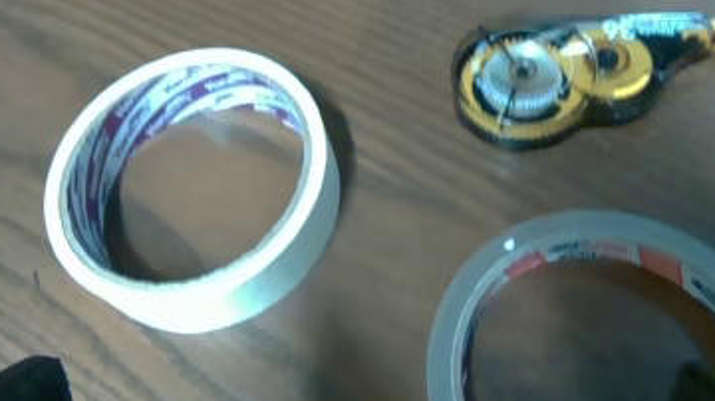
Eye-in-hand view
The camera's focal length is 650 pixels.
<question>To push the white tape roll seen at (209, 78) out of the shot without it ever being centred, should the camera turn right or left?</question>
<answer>right</answer>
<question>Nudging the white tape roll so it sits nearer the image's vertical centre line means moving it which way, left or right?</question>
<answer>right</answer>
